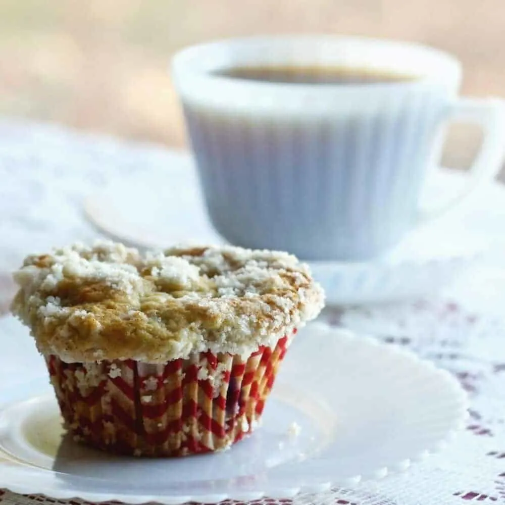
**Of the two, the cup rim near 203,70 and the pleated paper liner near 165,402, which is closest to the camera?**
The pleated paper liner

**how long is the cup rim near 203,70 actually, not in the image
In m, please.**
~0.095 meters

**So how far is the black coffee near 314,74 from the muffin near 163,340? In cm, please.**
~17.9 centimeters

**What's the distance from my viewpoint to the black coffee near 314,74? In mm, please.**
~496 millimeters

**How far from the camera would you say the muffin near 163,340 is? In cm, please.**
~34.3 centimeters

